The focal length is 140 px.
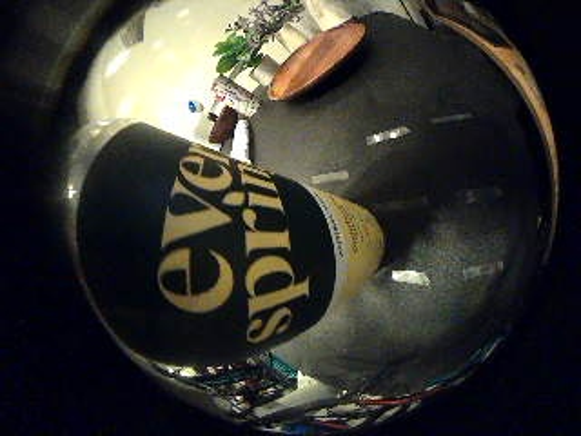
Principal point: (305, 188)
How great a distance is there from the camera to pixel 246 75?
533 millimetres

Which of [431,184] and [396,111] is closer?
[431,184]

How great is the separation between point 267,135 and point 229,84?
0.26 meters

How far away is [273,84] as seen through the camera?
29.5cm

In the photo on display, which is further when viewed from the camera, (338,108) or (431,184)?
(338,108)

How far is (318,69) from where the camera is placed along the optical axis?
19.1cm

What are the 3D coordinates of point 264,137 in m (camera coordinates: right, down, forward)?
(-0.113, -0.118, 0.311)

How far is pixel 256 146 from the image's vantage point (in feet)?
1.05

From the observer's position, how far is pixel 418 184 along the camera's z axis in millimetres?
102

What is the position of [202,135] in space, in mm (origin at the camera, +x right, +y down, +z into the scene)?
(-574, -266, 575)

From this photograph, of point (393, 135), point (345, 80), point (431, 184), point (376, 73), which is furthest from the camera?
point (345, 80)

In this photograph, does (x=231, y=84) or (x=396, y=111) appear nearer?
(x=396, y=111)

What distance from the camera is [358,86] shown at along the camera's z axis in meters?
0.17

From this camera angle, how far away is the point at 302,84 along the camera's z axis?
208 millimetres

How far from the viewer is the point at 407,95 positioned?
0.12 meters

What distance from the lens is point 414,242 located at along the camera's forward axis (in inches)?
3.64

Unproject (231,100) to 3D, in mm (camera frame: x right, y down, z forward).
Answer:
(-259, -278, 361)

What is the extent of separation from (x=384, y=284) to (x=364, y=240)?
2.67 inches

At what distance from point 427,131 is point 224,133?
0.61 meters

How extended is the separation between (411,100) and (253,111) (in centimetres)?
47.5

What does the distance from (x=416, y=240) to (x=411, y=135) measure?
0.10 metres

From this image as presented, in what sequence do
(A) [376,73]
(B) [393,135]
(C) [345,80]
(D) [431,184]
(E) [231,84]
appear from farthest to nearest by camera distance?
(E) [231,84]
(C) [345,80]
(A) [376,73]
(B) [393,135]
(D) [431,184]

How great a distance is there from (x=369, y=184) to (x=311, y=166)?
0.283 feet
